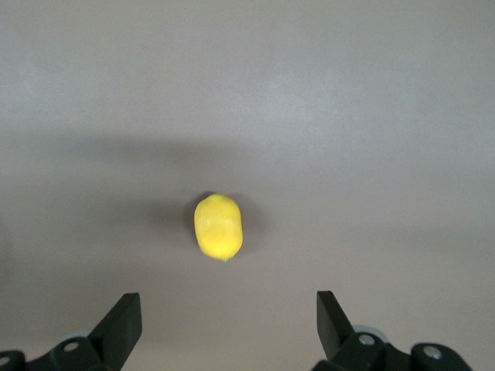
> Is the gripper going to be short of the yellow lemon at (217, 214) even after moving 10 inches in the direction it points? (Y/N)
N
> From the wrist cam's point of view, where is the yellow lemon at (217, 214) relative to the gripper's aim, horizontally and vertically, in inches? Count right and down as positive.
[-1.0, -0.2]
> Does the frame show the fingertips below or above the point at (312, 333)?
above
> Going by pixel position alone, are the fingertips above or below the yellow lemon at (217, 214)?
below
